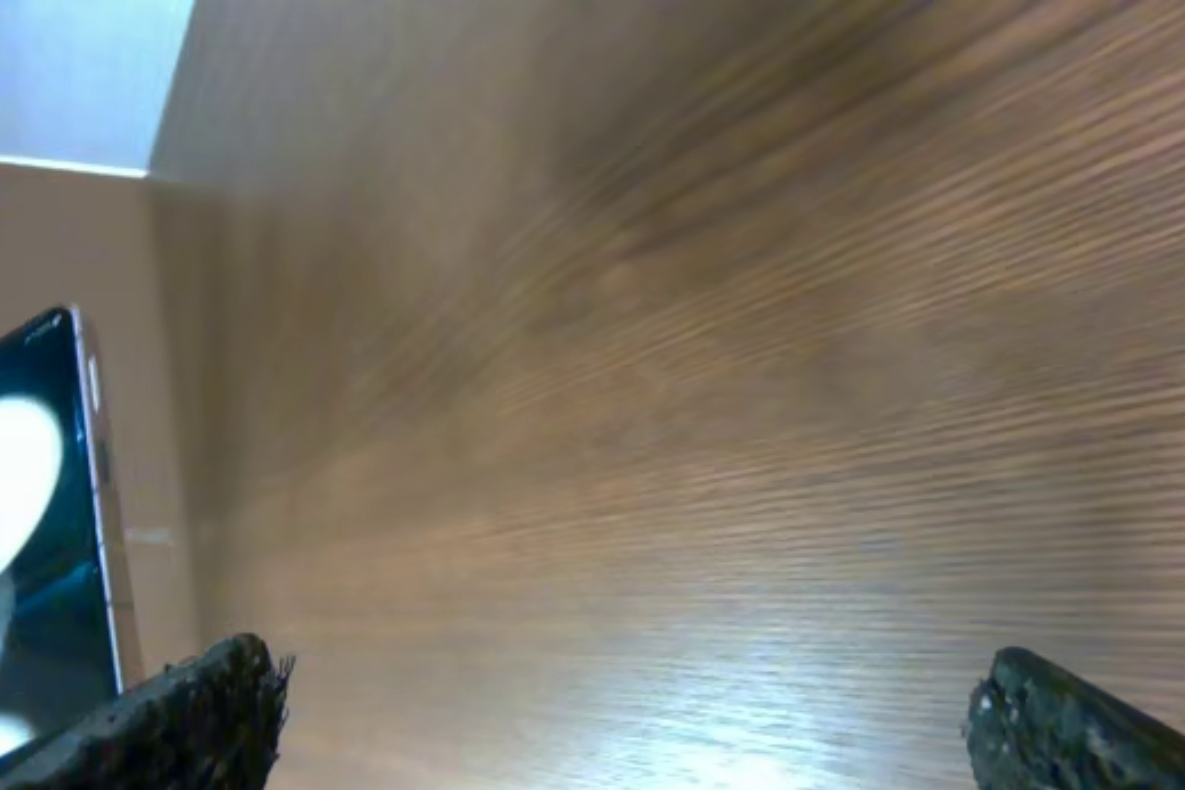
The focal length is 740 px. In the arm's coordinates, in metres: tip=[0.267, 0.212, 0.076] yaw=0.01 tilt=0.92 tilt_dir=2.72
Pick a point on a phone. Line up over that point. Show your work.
Phone: pixel (17, 659)
Going straight down, the gripper lands at: (959, 556)
Gap right in the image ≈ -0.136 m
Gap up in the image ≈ -0.027 m
Image right, in the arm's axes = (cos(yaw), sin(yaw)) = (cos(0.01), sin(0.01)) = (1.000, 0.010)
Image up, in the arm's axes = (-sin(yaw), cos(yaw)) = (-0.010, 1.000)
Move = gap right × image right + gap up × image up = -0.136 × (1.000, 0.010) + (-0.027) × (-0.010, 1.000) = (-0.136, -0.028) m
Goal = tip + move = (0.267, 0.212) + (-0.136, -0.028) = (0.131, 0.184) m
Distance to move = √((-0.136)² + (-0.028)²) = 0.139 m
Lined up already (within 0.02 m)? 0.139 ≥ 0.02, so no
